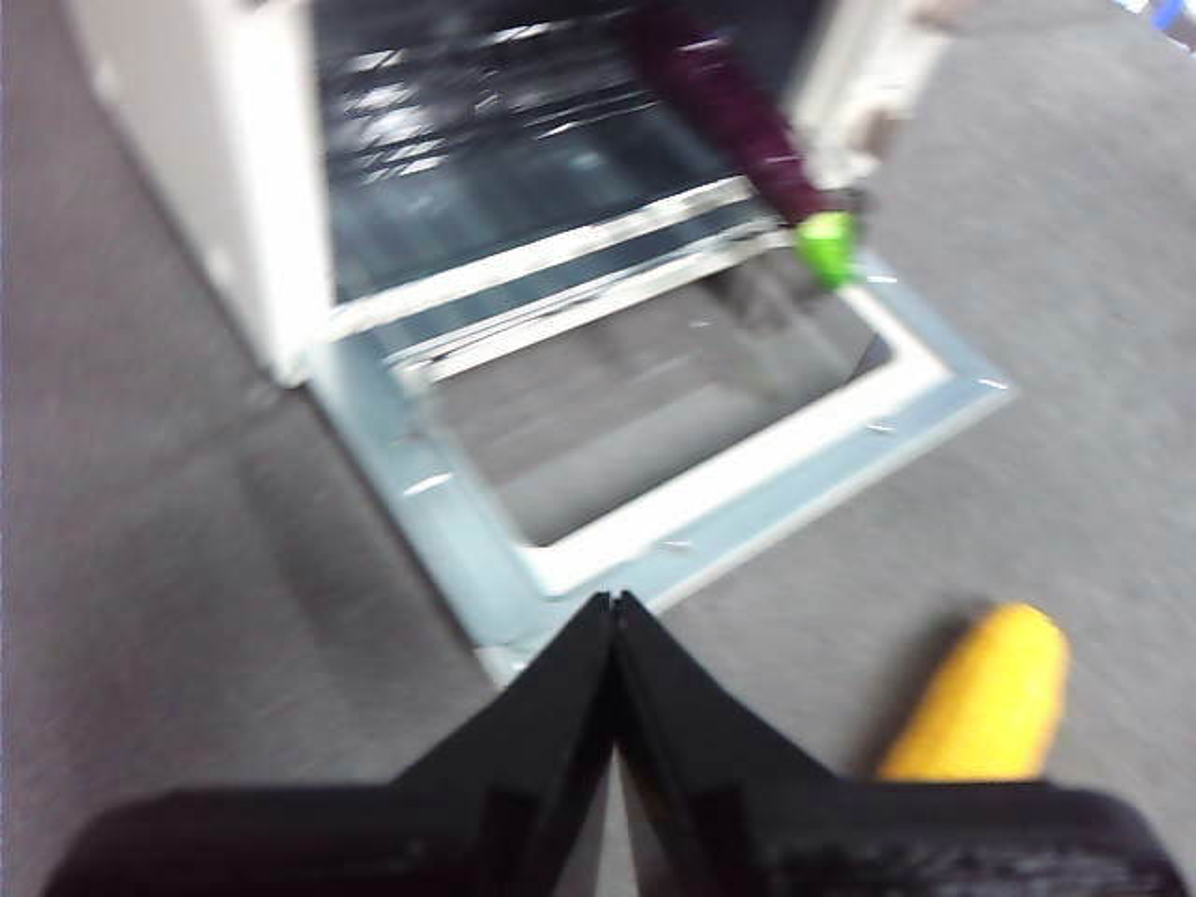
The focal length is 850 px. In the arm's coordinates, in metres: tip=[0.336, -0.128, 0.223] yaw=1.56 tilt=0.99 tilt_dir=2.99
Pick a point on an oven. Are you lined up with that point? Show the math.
Oven: pixel (245, 169)
Where the gripper would land, going straight down: (490, 888)
Offset right in the image ~ -0.100 m
Offset up in the image ~ 0.172 m
Image right, in the arm's axes = (cos(yaw), sin(yaw)) = (cos(1.56), sin(1.56)) = (0.011, 1.000)
Image up, in the arm's axes = (-sin(yaw), cos(yaw)) = (-1.000, 0.011)
Move = offset right * image right + offset up * image up = -0.100 * (0.011, 1.000) + 0.172 * (-1.000, 0.011) = (-0.173, -0.098) m
New position = tip + move = (0.336, -0.128) + (-0.173, -0.098) = (0.163, -0.226) m
Length of the move = sqrt((-0.173)**2 + (-0.098)**2) = 0.199 m
Lined up (within 0.02 m)? 0.199 >= 0.02, so no
